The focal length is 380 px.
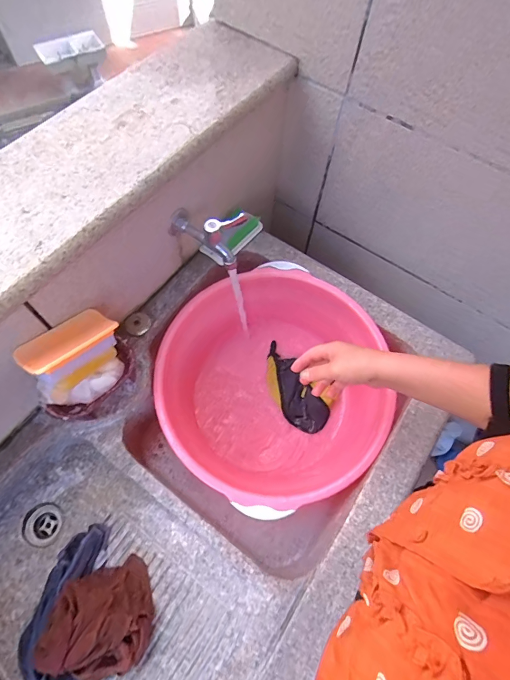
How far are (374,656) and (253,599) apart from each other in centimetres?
34.7

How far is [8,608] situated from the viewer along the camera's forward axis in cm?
57.7

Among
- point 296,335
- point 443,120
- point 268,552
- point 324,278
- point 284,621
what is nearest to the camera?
point 284,621

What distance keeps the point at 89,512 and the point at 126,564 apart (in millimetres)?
113

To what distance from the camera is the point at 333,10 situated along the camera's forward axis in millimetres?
592

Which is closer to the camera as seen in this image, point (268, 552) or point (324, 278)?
point (268, 552)

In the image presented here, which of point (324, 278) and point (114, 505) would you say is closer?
point (114, 505)

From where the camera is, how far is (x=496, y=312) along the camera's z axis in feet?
2.748

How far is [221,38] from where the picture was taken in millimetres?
681

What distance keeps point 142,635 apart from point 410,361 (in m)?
0.514

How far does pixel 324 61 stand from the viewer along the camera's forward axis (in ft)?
2.132

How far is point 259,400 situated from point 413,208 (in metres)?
0.517

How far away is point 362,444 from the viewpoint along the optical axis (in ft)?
2.397

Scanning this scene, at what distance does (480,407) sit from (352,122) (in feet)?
1.826

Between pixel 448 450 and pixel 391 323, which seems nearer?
pixel 391 323

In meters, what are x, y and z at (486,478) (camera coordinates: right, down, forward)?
(0.169, 0.101, 0.274)

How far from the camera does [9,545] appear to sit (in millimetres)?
614

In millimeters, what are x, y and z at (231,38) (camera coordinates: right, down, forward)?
(-43, -541, 677)

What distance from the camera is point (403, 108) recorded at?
639 millimetres

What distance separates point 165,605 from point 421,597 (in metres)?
0.449

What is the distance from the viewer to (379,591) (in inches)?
10.70

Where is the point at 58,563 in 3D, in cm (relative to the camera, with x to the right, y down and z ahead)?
(-30.7, 34.9, 58.8)

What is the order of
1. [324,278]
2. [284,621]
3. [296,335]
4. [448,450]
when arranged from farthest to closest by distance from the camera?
[448,450], [296,335], [324,278], [284,621]
